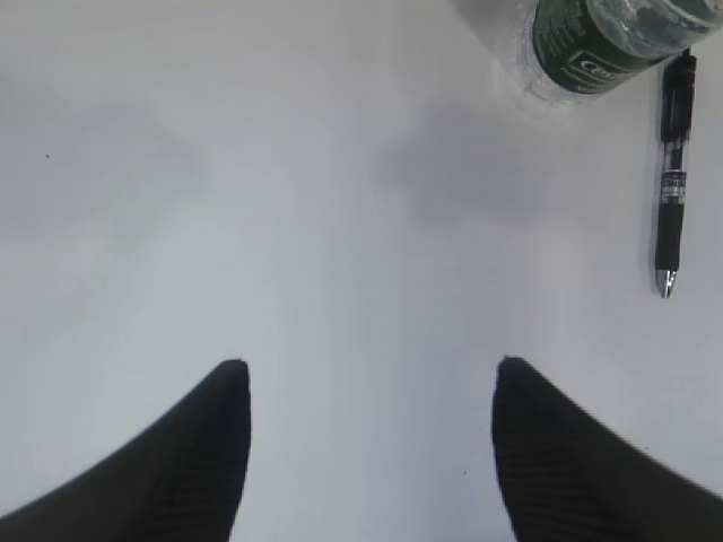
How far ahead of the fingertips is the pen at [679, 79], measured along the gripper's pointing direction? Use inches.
About 9.2 inches, forward only.
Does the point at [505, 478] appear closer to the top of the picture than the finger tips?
No.
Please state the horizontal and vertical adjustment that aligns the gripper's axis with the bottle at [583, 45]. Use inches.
You'd move 3.8 inches right and 2.7 inches up.
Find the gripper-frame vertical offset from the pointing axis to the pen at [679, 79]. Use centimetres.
Move the gripper 5.1 centimetres up.
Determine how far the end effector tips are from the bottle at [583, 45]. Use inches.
I'd put it at 8.2 inches.
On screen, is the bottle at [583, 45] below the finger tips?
No.
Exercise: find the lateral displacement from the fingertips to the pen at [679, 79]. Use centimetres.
My estimate is 17.7 centimetres right.
